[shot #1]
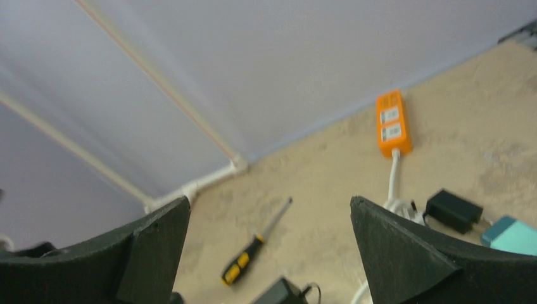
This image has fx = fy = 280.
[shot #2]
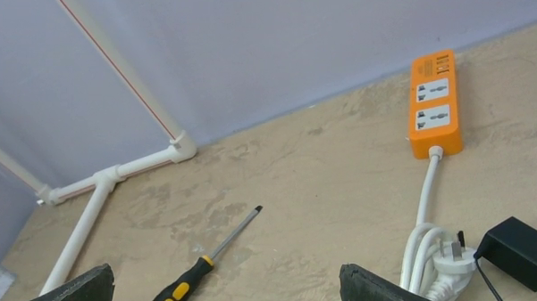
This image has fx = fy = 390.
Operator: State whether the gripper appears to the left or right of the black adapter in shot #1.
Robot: left
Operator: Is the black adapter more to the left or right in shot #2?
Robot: right
